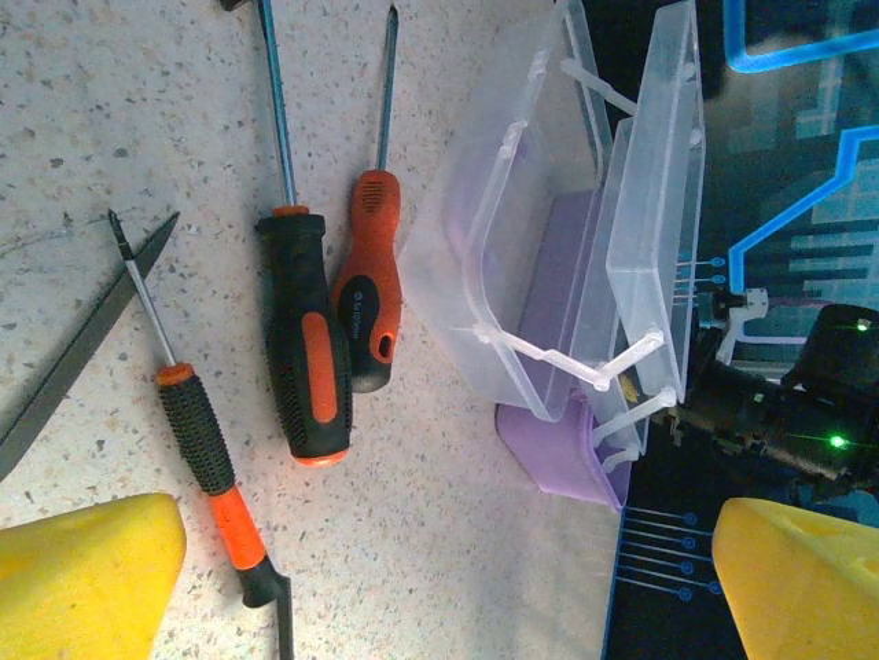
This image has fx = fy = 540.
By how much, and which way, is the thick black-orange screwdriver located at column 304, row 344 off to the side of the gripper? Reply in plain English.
In the left-right direction, the thick black-orange screwdriver located at column 304, row 344 is displaced from the claw by 52 millimeters left.
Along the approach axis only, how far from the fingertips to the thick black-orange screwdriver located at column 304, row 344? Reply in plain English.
The along-axis distance from the fingertips to the thick black-orange screwdriver located at column 304, row 344 works out to 101 millimeters.
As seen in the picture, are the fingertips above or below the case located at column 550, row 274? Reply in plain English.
In the picture, the fingertips are below the case located at column 550, row 274.
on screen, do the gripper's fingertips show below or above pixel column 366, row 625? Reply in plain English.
In the picture, the gripper's fingertips are above pixel column 366, row 625.
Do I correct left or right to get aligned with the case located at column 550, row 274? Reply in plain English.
To grasp the case located at column 550, row 274, the jaws have to slide right.
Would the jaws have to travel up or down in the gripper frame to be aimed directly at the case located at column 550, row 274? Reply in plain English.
For pointing at the case located at column 550, row 274, the required vertical shift in the gripper's frame is down.
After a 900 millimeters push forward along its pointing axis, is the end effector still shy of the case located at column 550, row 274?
no
